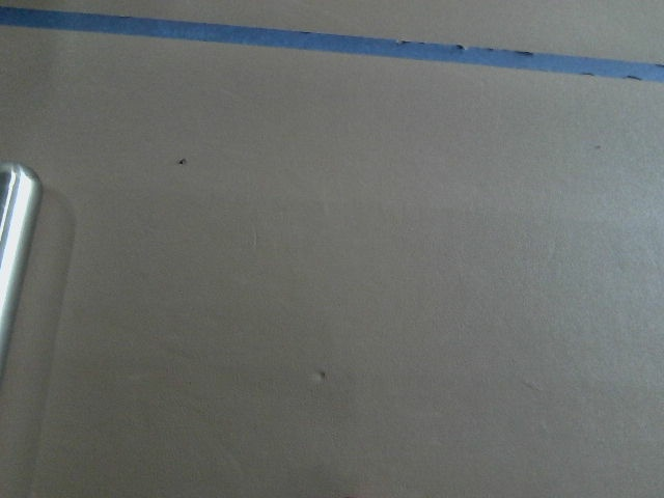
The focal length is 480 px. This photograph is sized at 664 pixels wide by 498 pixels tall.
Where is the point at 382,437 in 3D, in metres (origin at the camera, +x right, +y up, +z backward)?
(0.021, -0.079, -0.205)

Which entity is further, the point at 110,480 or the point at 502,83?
the point at 502,83

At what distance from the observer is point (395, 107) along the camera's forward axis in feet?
0.764

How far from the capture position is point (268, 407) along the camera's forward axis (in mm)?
205

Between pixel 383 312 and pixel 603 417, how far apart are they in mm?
107

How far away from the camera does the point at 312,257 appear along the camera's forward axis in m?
0.218

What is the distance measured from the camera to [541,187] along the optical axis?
230 millimetres

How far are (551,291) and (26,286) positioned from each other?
0.760 feet

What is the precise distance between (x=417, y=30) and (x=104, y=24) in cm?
15.3

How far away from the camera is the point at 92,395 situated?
201 mm

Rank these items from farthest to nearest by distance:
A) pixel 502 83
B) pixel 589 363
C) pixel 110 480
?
pixel 502 83 → pixel 589 363 → pixel 110 480

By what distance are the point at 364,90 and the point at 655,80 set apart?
0.149 meters

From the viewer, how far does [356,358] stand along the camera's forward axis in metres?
0.210

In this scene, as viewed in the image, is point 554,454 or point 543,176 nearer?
point 554,454

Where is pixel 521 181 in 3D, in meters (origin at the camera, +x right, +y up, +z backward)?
(0.090, 0.034, -0.230)

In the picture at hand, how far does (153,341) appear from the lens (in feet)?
0.678

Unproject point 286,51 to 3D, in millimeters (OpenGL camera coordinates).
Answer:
(-22, 98, -235)

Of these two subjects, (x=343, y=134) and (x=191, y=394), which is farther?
(x=343, y=134)

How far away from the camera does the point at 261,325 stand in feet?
0.692

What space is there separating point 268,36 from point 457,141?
0.105m

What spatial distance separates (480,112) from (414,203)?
0.189ft

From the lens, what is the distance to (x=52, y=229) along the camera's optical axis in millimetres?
212

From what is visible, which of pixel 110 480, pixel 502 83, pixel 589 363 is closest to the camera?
pixel 110 480
